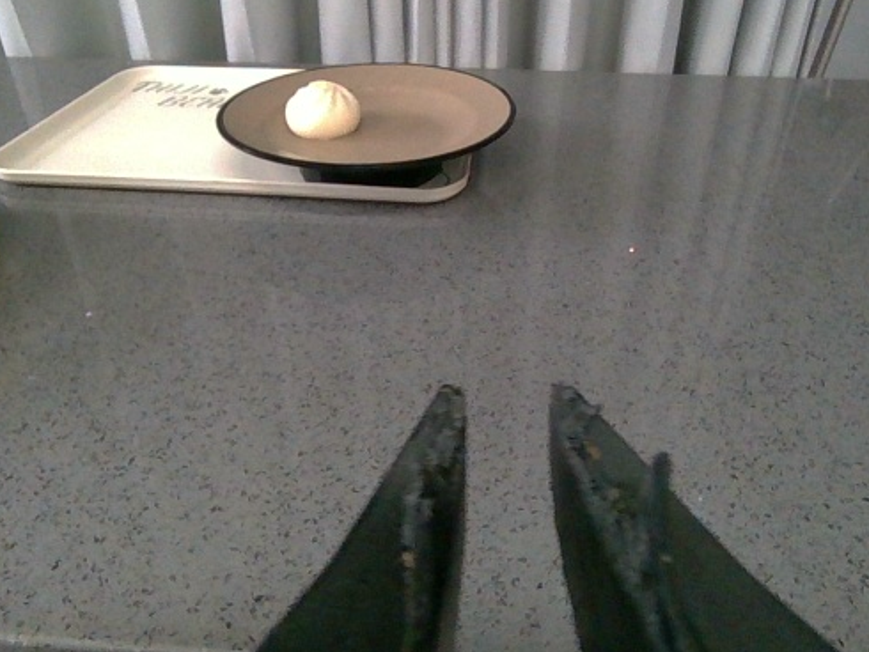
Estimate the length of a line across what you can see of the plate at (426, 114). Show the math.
Real span ~ 21.4 cm
Opposite edges: (221, 131), (514, 110)
Span in pixels = sqrt((514 - 221)**2 + (131 - 110)**2) = 294 px
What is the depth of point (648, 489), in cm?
7.5
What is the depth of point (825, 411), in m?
0.33
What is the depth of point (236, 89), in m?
0.71
